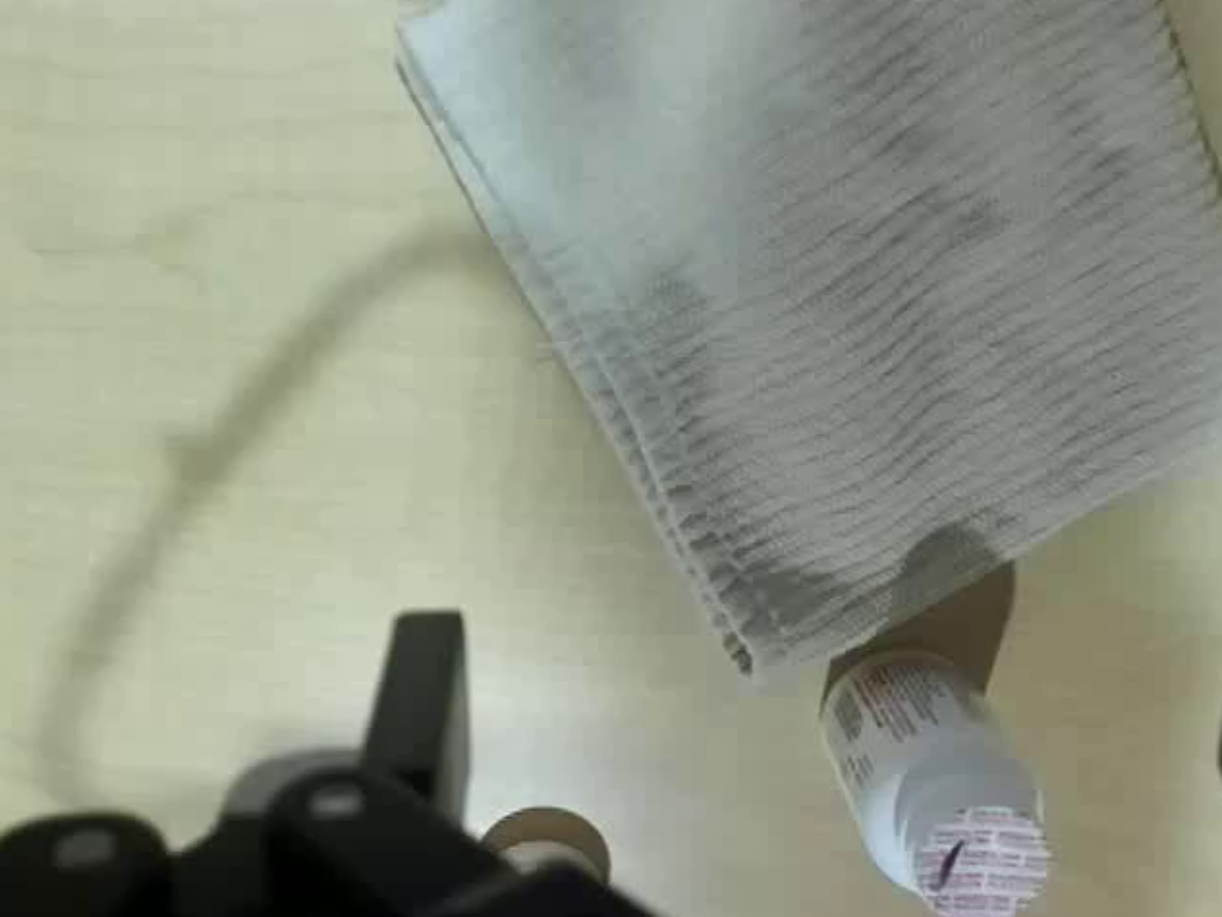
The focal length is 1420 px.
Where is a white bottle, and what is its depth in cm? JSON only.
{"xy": [921, 767], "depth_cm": 38.0}
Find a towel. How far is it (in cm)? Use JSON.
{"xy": [834, 221], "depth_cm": 38.5}
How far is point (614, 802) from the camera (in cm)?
45.8
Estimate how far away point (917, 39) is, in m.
0.373
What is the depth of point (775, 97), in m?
0.375
